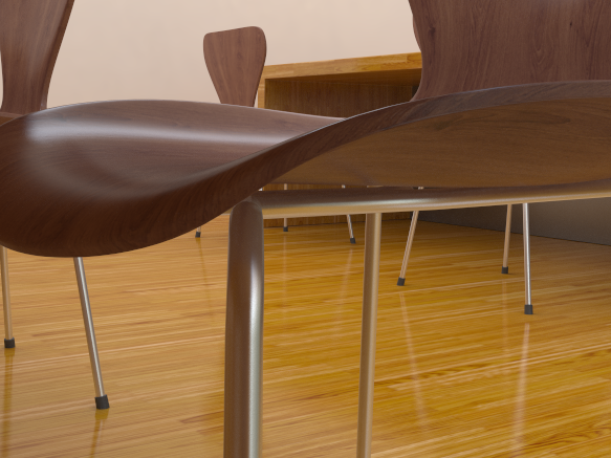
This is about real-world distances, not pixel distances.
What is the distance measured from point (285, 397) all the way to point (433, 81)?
30.6 inches

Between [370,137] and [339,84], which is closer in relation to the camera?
[370,137]

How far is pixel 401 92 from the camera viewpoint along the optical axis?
12.5 ft

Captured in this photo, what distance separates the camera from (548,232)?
130 inches

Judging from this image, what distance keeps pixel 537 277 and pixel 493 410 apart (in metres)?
1.20

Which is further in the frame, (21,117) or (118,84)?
(118,84)

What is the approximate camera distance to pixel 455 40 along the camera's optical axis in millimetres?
614

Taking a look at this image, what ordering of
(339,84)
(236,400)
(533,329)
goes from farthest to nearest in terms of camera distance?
(339,84) > (533,329) > (236,400)

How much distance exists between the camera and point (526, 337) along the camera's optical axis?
1707mm

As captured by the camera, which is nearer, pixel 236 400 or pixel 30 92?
pixel 236 400

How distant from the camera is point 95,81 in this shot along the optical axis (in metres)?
3.68

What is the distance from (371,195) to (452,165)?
147 mm

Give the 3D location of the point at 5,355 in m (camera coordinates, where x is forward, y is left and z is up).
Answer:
(1.54, 0.49, -0.21)

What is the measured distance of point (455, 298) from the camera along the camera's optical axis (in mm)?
2100

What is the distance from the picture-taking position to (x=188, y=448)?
1111 mm

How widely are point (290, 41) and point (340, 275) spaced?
202 centimetres

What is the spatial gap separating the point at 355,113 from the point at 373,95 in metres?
0.12

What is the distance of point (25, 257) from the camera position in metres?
2.67

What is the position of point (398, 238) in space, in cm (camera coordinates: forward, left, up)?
(323, -32, -3)

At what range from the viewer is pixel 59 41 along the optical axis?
1259 millimetres

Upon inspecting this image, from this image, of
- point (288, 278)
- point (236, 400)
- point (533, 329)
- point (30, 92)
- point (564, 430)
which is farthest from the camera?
point (288, 278)

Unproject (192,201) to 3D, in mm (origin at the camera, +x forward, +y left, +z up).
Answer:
(299, 36, 9)

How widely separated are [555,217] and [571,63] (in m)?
2.83
